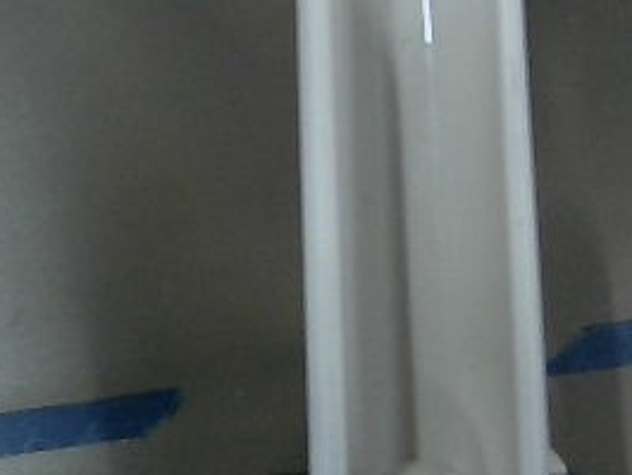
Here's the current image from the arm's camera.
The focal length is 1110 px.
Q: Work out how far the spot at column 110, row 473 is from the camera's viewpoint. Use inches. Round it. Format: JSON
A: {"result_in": 10}
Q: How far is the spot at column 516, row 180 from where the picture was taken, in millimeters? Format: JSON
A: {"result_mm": 146}
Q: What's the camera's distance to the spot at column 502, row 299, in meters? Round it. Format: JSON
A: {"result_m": 0.15}
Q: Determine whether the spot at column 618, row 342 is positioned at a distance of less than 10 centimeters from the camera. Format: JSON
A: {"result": false}
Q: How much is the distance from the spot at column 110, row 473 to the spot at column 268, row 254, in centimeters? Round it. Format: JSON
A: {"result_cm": 6}
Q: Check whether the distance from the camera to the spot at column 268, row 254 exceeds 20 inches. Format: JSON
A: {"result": false}
